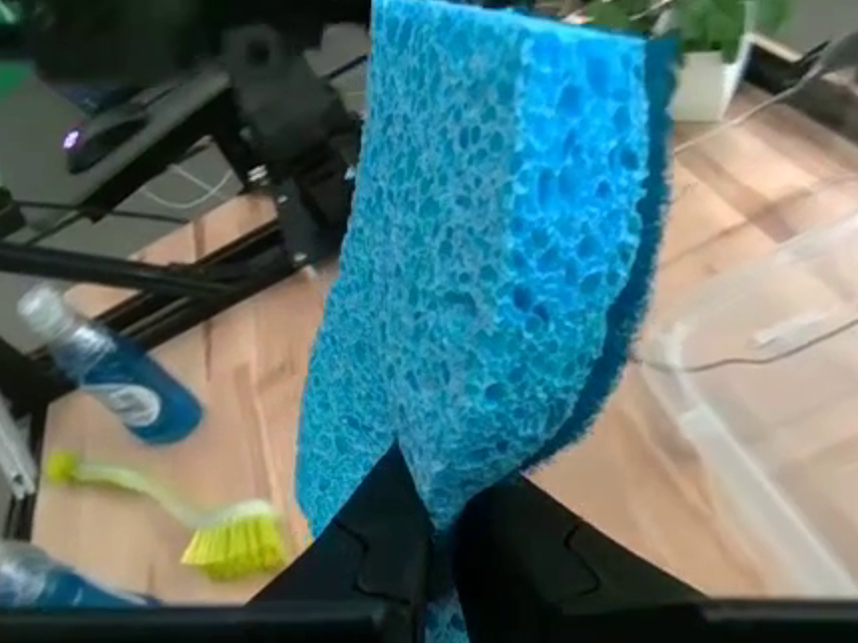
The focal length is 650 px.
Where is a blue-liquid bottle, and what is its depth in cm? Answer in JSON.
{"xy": [106, 364], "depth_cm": 49.3}
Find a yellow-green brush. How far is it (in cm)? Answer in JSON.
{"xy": [236, 544], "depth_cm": 43.4}
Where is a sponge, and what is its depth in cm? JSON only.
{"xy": [487, 294], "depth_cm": 6.7}
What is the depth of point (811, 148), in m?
0.481
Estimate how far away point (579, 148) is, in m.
0.060
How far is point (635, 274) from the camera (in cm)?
6.5
